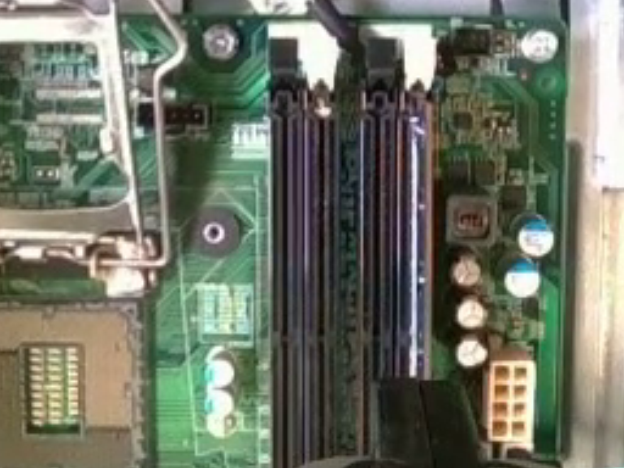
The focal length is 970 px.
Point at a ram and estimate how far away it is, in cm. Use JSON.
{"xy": [386, 257], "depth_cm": 21.7}
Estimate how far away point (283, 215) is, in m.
0.217
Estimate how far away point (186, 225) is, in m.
0.223
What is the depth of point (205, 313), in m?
0.225
